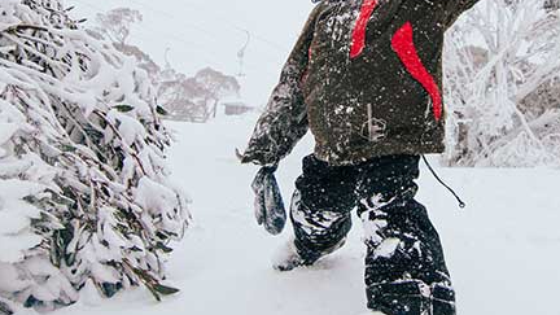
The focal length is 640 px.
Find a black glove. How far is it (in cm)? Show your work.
Pixel: (268, 201)
Opposite edges: (263, 166), (274, 233)
Size in the image = √((274 − 263)² + (233 − 166)²) = 68 px
Physical size ≈ 16.8 cm
Distance = focal length × physical size / size in the image = 640 × 16.8 / 68 = 158.1 cm
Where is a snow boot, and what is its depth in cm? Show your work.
Pixel: (298, 259)
Opposite edges: (272, 261), (345, 243)
Size in the image = √((345 − 272)² + (261 − 243)²) = 75 px
Physical size ≈ 17.8 cm
Distance = focal length × physical size / size in the image = 640 × 17.8 / 75 = 151.9 cm
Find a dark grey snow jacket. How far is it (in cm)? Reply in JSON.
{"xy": [394, 35], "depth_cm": 134.9}
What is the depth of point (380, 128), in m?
1.319
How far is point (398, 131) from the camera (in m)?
1.324
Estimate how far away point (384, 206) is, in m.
1.302
